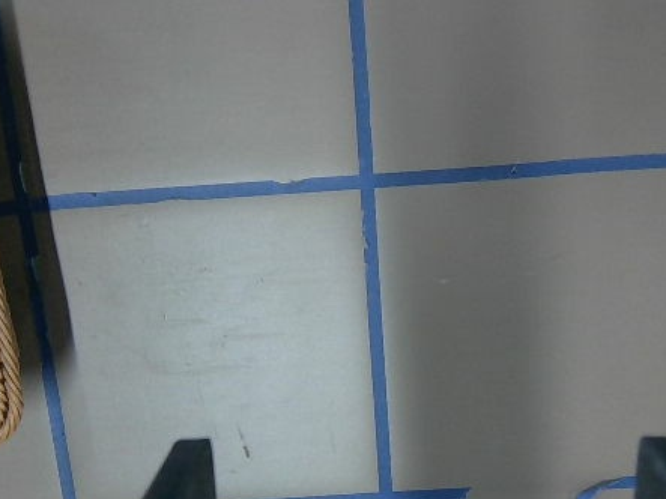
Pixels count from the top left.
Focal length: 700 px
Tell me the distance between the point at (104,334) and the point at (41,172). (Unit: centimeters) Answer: 11.9 centimeters.
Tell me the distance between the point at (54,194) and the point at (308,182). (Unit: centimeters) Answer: 17.3 centimeters.
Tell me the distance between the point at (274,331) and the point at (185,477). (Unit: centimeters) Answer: 37.3 centimeters.
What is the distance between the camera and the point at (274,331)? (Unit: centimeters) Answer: 49.8 centimeters.
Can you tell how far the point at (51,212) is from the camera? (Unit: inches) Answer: 19.5 inches.
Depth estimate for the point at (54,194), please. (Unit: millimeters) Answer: 492 millimeters.
